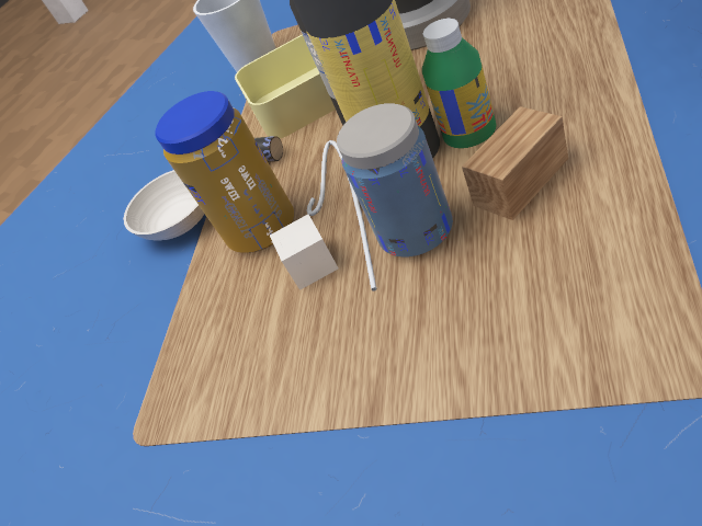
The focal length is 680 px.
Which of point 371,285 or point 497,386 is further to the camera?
point 371,285

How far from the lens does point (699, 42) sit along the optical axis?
610 millimetres

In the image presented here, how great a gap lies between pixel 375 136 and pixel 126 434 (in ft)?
0.995

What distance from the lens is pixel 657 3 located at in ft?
2.199

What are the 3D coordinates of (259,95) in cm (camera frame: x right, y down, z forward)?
(-11.0, -20.0, 81.1)

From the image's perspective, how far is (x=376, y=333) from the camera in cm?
51.4

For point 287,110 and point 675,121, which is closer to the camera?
point 675,121

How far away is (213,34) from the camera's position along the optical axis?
80.3cm

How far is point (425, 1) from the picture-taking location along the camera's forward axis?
75.4cm

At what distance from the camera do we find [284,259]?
21.64 inches

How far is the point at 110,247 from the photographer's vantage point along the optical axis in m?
0.721

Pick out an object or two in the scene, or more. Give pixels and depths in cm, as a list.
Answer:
- jar (224, 170): 55.7 cm
- cube (303, 252): 55.2 cm

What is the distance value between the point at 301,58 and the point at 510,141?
1.167 ft

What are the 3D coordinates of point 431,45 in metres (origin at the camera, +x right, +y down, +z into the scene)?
(0.067, -0.182, 0.564)

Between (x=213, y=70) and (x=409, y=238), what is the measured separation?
0.512 m

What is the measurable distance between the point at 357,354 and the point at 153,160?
43.4cm

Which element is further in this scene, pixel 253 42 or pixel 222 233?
pixel 253 42

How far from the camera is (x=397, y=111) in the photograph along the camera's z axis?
19.66 inches
